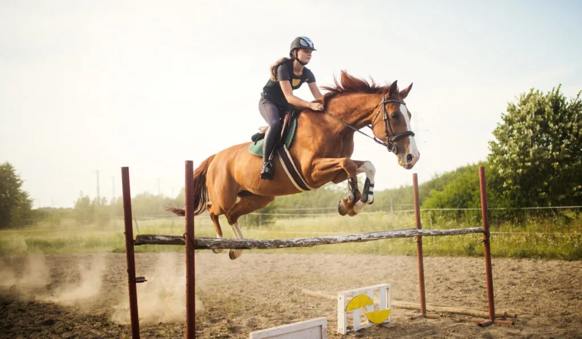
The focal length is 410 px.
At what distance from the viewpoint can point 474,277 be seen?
7680 mm

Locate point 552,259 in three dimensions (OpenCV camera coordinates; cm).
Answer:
(577, 200, 911)

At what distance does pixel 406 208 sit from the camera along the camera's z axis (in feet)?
70.2

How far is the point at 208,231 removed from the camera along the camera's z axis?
1586 centimetres

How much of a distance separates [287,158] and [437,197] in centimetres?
1111

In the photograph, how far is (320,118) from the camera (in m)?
3.91

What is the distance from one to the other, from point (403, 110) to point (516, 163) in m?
10.4

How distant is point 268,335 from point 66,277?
687 centimetres

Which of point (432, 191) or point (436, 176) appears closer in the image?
point (432, 191)

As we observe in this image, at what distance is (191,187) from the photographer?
275 centimetres

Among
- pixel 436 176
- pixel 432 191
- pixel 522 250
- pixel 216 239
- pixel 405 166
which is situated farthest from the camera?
pixel 436 176

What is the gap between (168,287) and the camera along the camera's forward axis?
7.27 m

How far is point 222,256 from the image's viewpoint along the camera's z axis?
42.3ft

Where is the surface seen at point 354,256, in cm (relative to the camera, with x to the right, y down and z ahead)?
(171, 235, 1112)

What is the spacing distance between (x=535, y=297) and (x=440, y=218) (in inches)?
261

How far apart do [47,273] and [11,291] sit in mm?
1895

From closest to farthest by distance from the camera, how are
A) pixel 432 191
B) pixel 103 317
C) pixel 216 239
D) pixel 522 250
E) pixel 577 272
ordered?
1. pixel 216 239
2. pixel 103 317
3. pixel 577 272
4. pixel 522 250
5. pixel 432 191

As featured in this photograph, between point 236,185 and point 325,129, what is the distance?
4.19 ft

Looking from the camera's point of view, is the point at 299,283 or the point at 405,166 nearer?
the point at 405,166

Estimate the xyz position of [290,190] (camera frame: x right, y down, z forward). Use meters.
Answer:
(-0.01, 0.21, 4.05)

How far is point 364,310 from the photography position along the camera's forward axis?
19.5 feet

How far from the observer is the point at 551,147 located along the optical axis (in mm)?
11828
